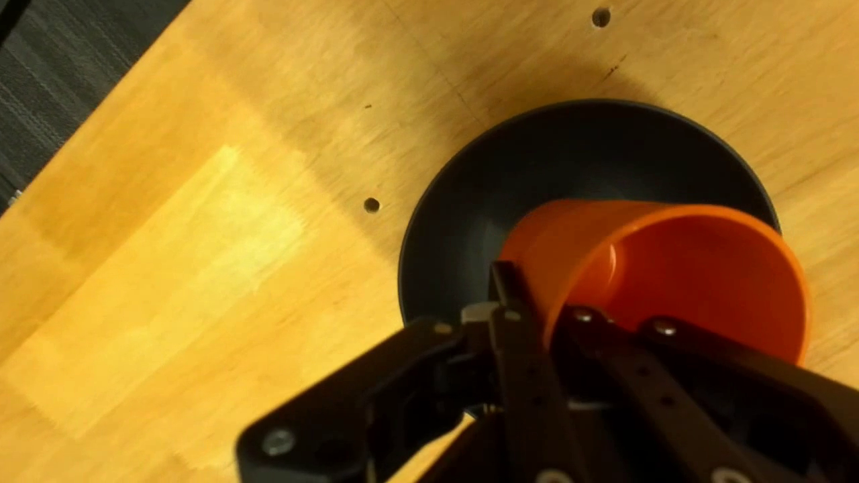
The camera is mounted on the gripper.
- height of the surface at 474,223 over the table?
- ~2.2 centimetres.
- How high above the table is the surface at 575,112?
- ~6.1 centimetres.
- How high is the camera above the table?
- ~28.1 centimetres.
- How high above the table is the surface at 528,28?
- ~0.0 centimetres.
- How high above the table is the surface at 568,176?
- ~1.9 centimetres.
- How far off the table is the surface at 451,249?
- ~3.0 centimetres.
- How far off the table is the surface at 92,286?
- ~0.0 centimetres.
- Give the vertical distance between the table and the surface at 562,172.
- ~2.0 centimetres.
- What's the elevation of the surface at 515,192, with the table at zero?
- ~2.0 centimetres.
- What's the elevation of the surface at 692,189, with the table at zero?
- ~4.2 centimetres.
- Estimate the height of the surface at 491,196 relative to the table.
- ~2.4 centimetres.
